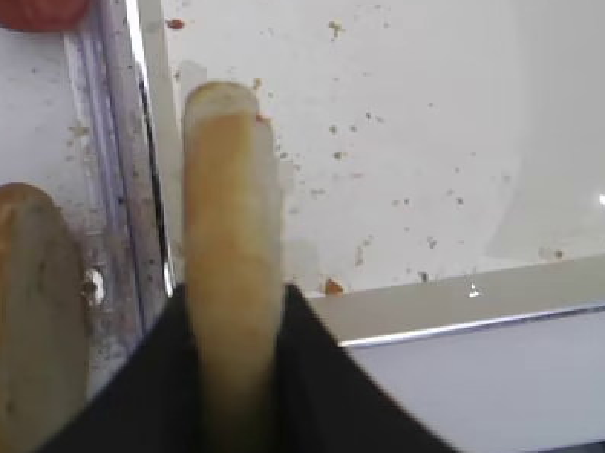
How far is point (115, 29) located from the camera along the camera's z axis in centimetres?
23.5

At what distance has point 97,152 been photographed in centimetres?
24.2

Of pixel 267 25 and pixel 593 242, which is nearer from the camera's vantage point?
pixel 267 25

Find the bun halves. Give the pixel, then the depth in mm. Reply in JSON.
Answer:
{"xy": [228, 201], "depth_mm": 99}

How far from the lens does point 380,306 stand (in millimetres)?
260

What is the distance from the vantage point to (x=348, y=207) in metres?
0.26

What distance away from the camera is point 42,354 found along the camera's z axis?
18.9 cm

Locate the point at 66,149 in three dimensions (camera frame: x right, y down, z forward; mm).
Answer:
(-77, -25, 240)

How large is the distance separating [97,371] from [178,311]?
162mm

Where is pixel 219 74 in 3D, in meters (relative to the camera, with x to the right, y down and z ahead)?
(-0.027, -0.050, 0.243)

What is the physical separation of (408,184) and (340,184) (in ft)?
0.08

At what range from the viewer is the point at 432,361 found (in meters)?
0.28

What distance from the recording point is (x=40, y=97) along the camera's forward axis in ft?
0.77

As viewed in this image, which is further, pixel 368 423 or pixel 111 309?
pixel 111 309

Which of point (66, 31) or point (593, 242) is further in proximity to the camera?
point (593, 242)

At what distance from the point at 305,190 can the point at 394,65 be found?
0.05 metres

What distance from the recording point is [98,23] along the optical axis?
0.766 feet

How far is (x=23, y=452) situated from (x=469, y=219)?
166 mm
